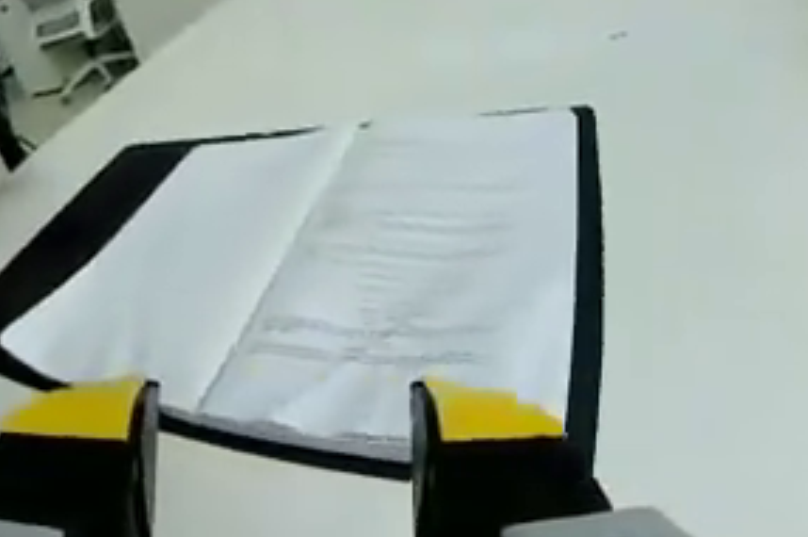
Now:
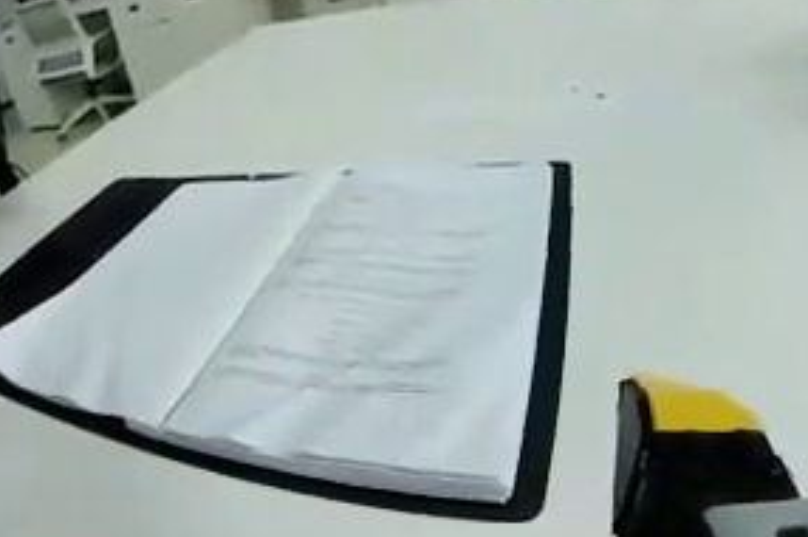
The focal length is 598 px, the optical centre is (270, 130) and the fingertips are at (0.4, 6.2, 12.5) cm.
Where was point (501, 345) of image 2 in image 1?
[540, 306]
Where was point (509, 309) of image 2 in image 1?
[545, 267]
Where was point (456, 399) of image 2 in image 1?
[500, 367]
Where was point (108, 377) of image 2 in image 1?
[137, 360]
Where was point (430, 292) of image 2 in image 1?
[463, 252]
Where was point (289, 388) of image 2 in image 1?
[328, 362]
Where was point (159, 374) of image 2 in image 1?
[191, 354]
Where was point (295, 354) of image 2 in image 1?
[330, 326]
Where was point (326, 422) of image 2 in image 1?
[370, 397]
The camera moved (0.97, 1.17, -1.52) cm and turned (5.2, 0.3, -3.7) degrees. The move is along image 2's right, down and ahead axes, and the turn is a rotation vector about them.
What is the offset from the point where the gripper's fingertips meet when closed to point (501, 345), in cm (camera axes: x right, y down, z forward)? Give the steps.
In image 1: (540, 306)
Lens distortion: large, but it has little effect on this depth
Without the rotation = (540, 306) rotated by (-5.2, -0.3, 3.7) degrees = (531, 384)
Parallax in y = 384 − 345 = 39 px
Pixels from centre = 384 − 130 = 254 px
Depth = (focal length × move down − pixels from centre × move ahead) ÷ parallax = (598 × 1.17 − 254 × (-1.52)) ÷ 39 = (699.66 − (-386.08)) ÷ 39 = 1085.74 ÷ 39 = 27.8 cm
Right of the camera ≈ 11.9 cm
Down from the camera ≈ 11.1 cm
Offset = (right, down, depth) − fingertips = (11.9, 11.1, 27.8) − (0.4, 6.2, 12.5) = (11.5, 4.9, 15.3) cm
If I closed now, would that point be between the fingertips? no
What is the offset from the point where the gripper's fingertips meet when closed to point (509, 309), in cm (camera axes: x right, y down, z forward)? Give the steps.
In image 1: (545, 267)
Lens distortion: large, but it has little effect on this depth
Without the rotation = (545, 267) rotated by (-5.2, -0.3, 3.7) degrees = (537, 343)
Parallax in y = 343 − 309 = 34 px
Pixels from centre = 343 − 130 = 213 px
Depth = (focal length × move down − pixels from centre × move ahead) ÷ parallax = (598 × 1.17 − 213 × (-1.52)) ÷ 34 = (699.66 − (-323.76)) ÷ 34 = 1023.42 ÷ 34 = 30.1 cm
Right of the camera ≈ 13.1 cm
Down from the camera ≈ 9.9 cm
Offset = (right, down, depth) − fingertips = (13.1, 9.9, 30.1) − (0.4, 6.2, 12.5) = (12.7, 3.7, 17.6) cm
If I closed now, would that point be between the fingertips? no
